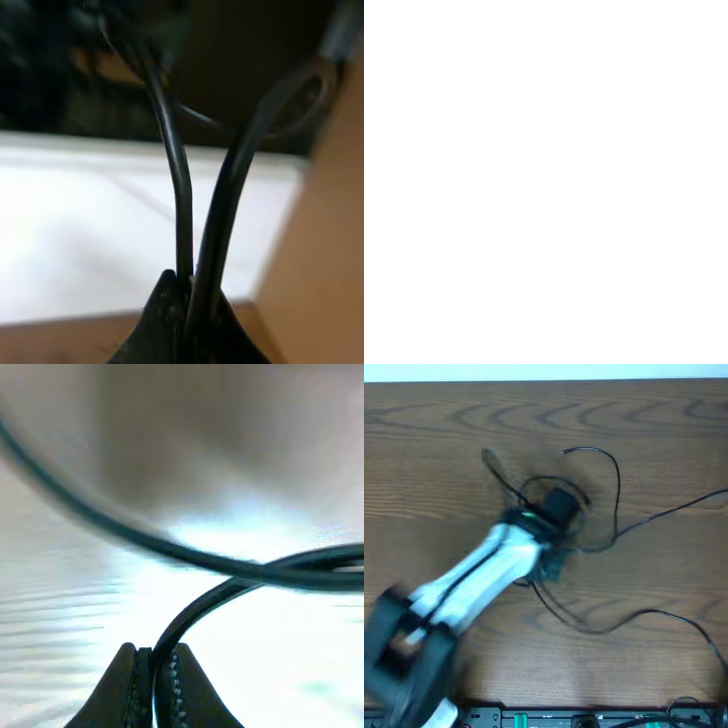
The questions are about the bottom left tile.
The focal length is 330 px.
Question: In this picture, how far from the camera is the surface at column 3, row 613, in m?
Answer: 0.149

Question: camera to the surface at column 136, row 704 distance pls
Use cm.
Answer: 7.5

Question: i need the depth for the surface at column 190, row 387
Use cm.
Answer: 12.0

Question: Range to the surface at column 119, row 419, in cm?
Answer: 12.3

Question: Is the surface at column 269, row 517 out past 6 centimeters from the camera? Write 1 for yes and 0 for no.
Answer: 1

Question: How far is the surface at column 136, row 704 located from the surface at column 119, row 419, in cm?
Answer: 9.8

